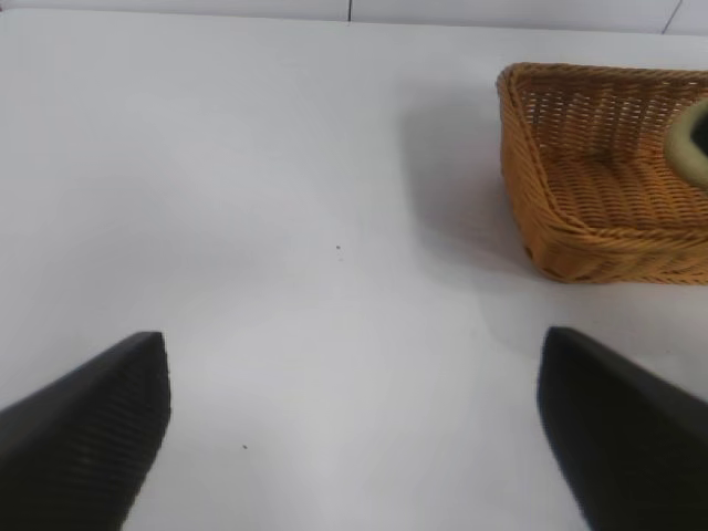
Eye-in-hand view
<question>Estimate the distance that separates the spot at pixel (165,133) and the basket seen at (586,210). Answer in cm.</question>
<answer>about 37.8cm</answer>
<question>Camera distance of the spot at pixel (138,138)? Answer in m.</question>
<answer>about 0.515m</answer>
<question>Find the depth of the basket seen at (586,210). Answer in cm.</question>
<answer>about 48.6cm</answer>
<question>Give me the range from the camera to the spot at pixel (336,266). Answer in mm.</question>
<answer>about 447mm</answer>
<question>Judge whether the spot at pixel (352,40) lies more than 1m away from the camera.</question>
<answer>no</answer>
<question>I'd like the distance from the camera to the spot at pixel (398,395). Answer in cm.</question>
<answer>about 38.4cm</answer>
